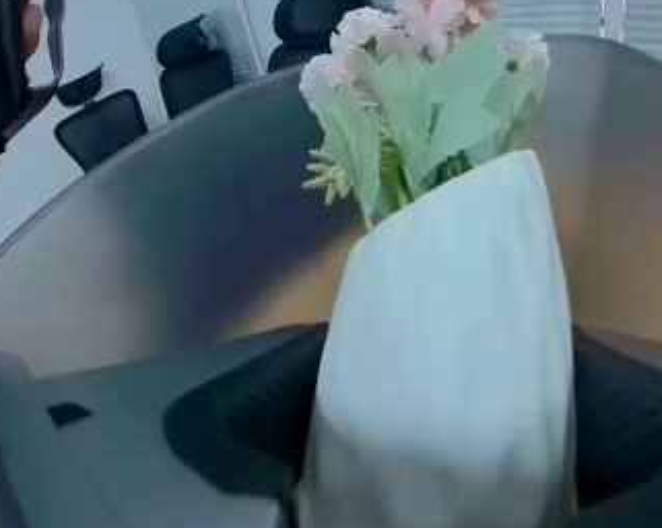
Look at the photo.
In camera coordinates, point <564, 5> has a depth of 13 inches.
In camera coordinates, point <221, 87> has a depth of 42 inches.
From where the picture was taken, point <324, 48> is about 24 inches away.
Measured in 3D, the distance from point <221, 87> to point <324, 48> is 24 inches.
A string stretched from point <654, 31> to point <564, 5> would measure 8 inches.
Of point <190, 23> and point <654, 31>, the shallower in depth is point <654, 31>.
